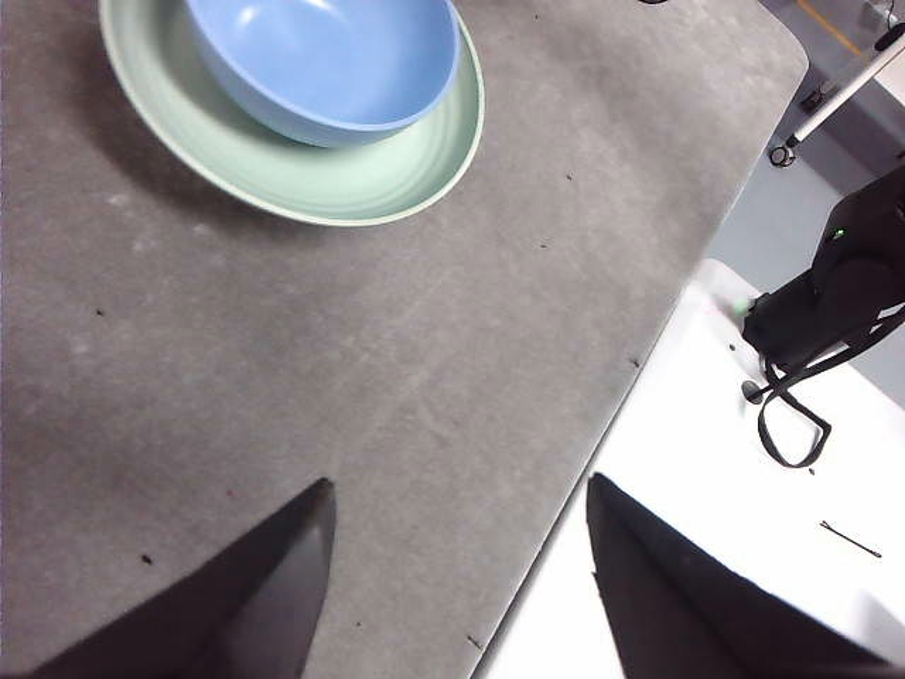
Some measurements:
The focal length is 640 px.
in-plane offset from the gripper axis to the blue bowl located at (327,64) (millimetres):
left: 90, up: 93
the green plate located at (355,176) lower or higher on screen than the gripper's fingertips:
higher
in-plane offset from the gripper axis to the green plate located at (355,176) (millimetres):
left: 71, up: 25
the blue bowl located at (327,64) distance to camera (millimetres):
424
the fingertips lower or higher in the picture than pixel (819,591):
higher
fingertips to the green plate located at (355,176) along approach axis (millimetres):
321
